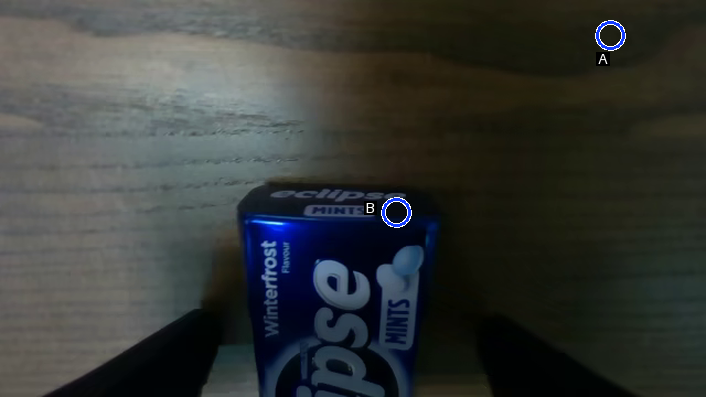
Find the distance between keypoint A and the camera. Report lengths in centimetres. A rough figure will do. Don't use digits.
Eight centimetres.
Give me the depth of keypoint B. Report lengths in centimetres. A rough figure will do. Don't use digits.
Seven centimetres.
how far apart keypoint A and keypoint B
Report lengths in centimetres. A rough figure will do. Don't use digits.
Six centimetres.
